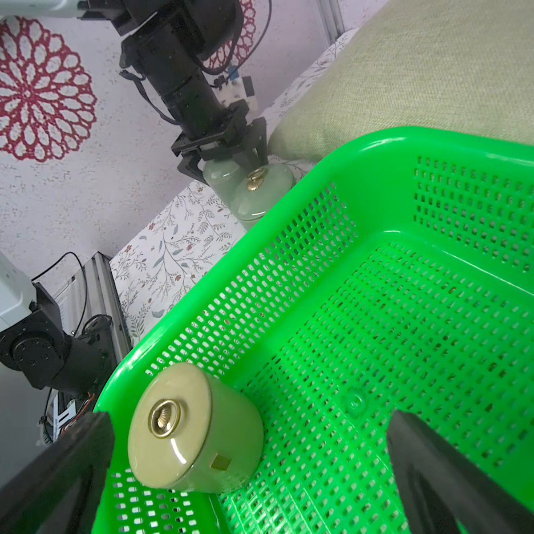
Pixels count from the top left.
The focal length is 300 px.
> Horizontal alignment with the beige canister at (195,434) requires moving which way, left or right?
Left.
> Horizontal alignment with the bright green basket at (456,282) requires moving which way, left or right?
Right.
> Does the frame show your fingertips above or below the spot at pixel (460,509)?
Above.
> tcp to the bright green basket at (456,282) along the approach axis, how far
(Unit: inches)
6.6 in.
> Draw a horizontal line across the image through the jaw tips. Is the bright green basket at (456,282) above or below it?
Above.
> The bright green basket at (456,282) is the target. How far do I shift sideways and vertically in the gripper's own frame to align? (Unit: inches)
7.1 in to the right, 1.8 in down.
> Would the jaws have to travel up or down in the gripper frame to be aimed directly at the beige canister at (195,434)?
Down.
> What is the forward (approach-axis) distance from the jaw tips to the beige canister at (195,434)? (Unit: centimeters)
7.0 cm.
